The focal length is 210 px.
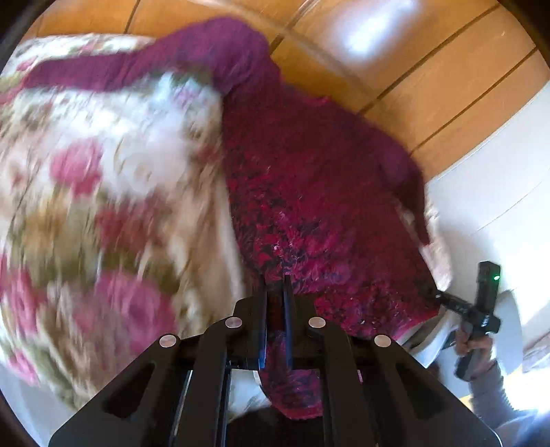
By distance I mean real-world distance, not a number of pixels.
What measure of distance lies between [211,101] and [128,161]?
0.172 meters

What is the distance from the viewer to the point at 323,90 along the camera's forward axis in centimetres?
54.1

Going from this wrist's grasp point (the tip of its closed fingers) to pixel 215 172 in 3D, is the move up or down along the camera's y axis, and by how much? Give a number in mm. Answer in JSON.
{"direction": "up", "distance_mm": 92}

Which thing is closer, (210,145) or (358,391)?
(358,391)

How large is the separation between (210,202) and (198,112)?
0.486 feet

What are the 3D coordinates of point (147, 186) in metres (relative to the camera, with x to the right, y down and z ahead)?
(-0.107, -0.037, 0.153)

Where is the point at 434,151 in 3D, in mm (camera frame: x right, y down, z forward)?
(817, -401, 807)

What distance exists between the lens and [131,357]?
0.303 ft

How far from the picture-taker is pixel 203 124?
0.756ft

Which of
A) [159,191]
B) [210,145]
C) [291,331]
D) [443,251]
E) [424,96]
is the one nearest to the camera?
[291,331]

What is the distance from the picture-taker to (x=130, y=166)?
150 mm

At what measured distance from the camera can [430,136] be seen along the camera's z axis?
71.4cm

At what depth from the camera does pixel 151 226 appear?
141mm

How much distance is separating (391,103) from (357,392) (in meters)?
0.832

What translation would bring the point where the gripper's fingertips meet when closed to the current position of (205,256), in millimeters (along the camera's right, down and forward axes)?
(-53, -14, 25)

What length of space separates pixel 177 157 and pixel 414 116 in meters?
0.877

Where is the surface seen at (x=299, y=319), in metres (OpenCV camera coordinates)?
(0.010, 0.037, 0.082)

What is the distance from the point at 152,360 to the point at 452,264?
4.290 ft

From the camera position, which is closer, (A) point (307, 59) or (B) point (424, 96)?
(A) point (307, 59)

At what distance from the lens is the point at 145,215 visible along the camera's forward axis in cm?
14.1

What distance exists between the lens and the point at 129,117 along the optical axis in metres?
0.172

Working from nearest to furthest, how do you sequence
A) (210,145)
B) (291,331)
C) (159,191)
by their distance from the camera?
(291,331) < (159,191) < (210,145)

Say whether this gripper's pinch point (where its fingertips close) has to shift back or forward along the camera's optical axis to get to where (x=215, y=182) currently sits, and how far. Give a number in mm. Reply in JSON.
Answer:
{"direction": "forward", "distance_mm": 66}

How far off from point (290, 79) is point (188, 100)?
40.0cm

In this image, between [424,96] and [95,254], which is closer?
[95,254]

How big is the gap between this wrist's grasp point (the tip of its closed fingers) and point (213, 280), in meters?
0.049

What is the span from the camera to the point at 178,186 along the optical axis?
0.172 meters
